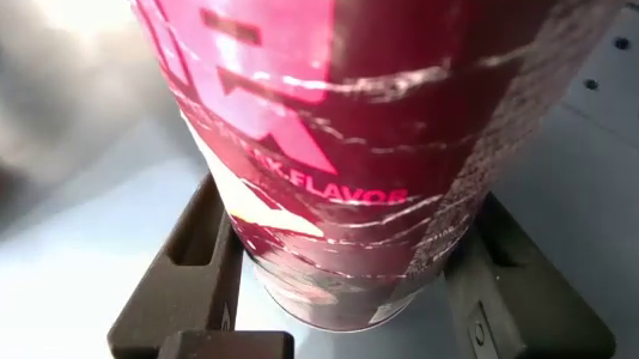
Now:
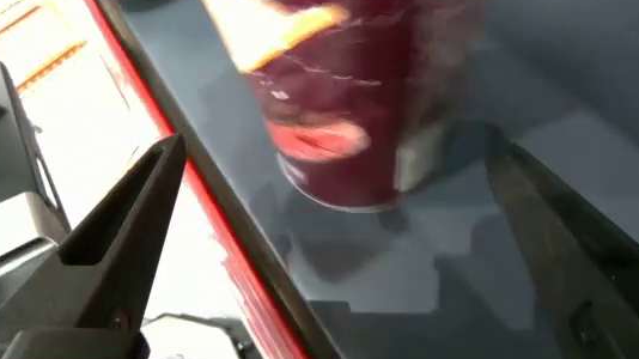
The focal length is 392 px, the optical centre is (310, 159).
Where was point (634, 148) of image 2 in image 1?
out of view
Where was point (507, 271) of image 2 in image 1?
out of view
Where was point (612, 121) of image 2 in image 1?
out of view
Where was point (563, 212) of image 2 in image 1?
on the gripper
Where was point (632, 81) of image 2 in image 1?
[454, 348]
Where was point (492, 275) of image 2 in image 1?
out of view
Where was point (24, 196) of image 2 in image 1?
out of view
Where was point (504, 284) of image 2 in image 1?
out of view
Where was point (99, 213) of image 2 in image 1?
on the gripper
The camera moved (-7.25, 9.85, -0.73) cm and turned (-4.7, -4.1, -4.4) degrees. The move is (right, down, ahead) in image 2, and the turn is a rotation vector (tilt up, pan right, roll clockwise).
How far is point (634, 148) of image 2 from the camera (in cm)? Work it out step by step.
Match in image 1: out of view, so can't triangulate
Depth by eye ≈ 15.0 cm
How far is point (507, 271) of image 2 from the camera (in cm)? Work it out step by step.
Match in image 1: out of view, so can't triangulate
Depth by eye ≈ 14.1 cm
